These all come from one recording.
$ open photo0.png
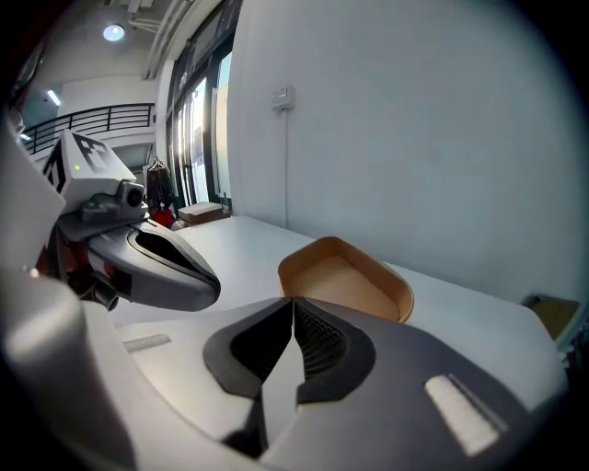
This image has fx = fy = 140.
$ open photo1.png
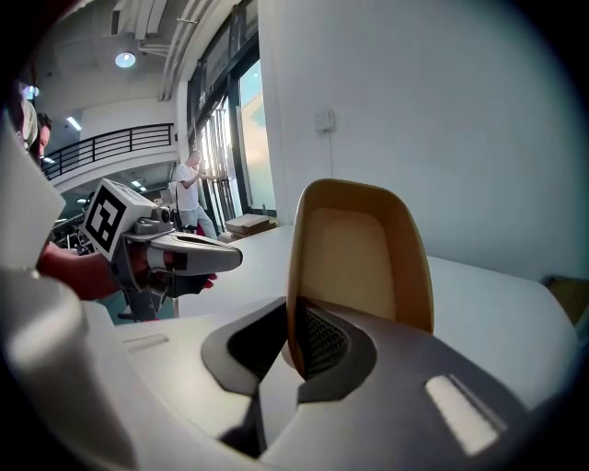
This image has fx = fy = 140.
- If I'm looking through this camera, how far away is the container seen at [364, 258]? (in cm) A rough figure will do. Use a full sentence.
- The camera is separated from the container seen at [364, 258] by 14 centimeters.
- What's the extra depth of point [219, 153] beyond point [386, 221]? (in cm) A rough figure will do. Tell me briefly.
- The extra depth of point [219, 153] over point [386, 221] is 163 centimeters.
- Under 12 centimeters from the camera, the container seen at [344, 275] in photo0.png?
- Nope
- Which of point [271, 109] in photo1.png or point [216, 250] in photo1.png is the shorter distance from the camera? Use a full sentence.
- Between point [216, 250] in photo1.png and point [271, 109] in photo1.png, the nearer to the camera turns out to be point [216, 250] in photo1.png.
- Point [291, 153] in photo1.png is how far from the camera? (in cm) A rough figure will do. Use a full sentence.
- Judging by eye, point [291, 153] in photo1.png is 66 centimeters from the camera.
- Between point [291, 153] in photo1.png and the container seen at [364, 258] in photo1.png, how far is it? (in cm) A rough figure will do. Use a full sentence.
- In the real scene, the container seen at [364, 258] in photo1.png and point [291, 153] in photo1.png are separated by 69 centimeters, point to point.
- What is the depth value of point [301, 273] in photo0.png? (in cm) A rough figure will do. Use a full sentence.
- Along the camera's viewing axis, point [301, 273] in photo0.png is 22 centimeters out.
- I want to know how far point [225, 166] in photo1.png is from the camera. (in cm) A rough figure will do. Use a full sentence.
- From the lens, point [225, 166] in photo1.png is about 177 centimeters away.
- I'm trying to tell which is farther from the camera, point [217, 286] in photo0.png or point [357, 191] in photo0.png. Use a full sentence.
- Of the two, point [217, 286] in photo0.png and point [357, 191] in photo0.png, the farther is point [357, 191] in photo0.png.
